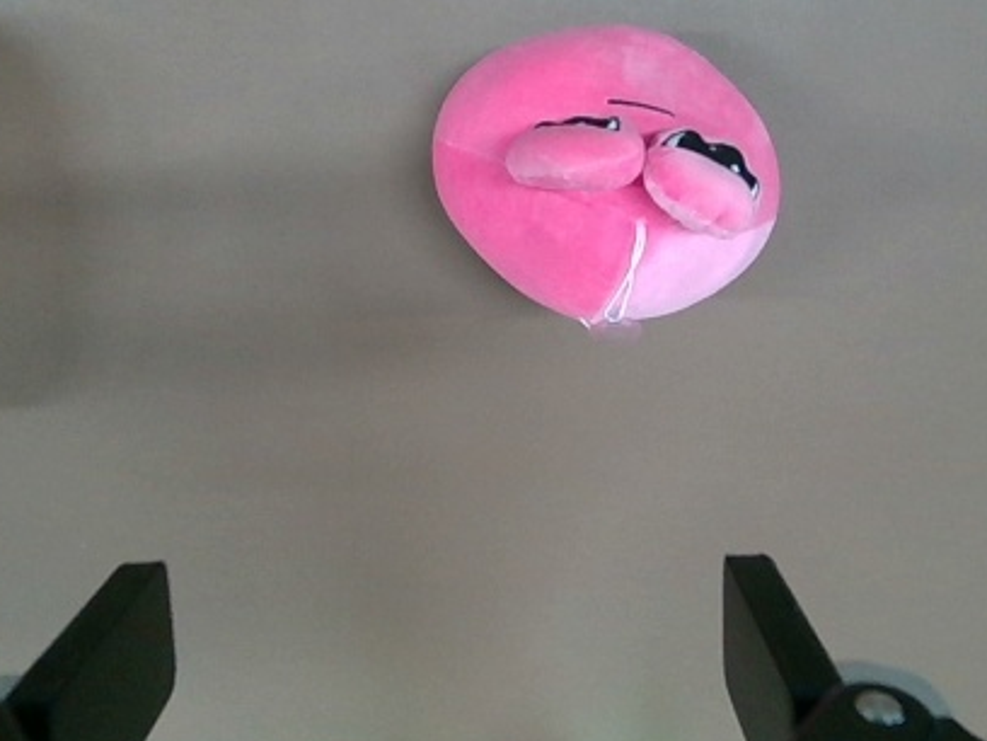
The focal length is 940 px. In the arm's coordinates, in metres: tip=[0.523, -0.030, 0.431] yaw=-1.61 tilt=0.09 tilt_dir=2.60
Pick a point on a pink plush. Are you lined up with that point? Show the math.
Pink plush: at (605, 168)
Where the gripper would land: (511, 230)
Gap right in the picture ≈ 0.044 m
Gap up in the picture ≈ 0.039 m
Picture right, in the arm's axes = (cos(yaw), sin(yaw)) = (cos(-1.61), sin(-1.61)) = (-0.039, -0.999)
Picture up, in the arm's axes = (-sin(yaw), cos(yaw)) = (0.999, -0.039)
Move = gap right · picture right + gap up · picture up = 0.044 · (-0.039, -0.999) + 0.039 · (0.999, -0.039) = (0.037, -0.045) m
Target = tip + move = (0.523, -0.030) + (0.037, -0.045) = (0.560, -0.075) m
Distance to move = √(0.037² + (-0.045)²) = 0.058 m
Lined up (within 0.02 m)? 0.058 ≥ 0.02, so no
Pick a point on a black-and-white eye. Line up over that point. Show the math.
Black-and-white eye: at (685, 139)
Where the gripper would land: (511, 230)
Gap right in the picture ≈ 0.081 m
Gap up in the picture ≈ 0.048 m
Picture right, in the arm's axes = (cos(yaw), sin(yaw)) = (cos(-1.61), sin(-1.61)) = (-0.039, -0.999)
Picture up, in the arm's axes = (-sin(yaw), cos(yaw)) = (0.999, -0.039)
Move = gap right · picture right + gap up · picture up = 0.081 · (-0.039, -0.999) + 0.048 · (0.999, -0.039) = (0.045, -0.083) m
Target = tip + move = (0.523, -0.030) + (0.045, -0.083) = (0.568, -0.113) m
Distance to move = √(0.045² + (-0.083)²) = 0.094 m
Lined up to begin with (within 0.02 m)? 0.094 ≥ 0.02, so no
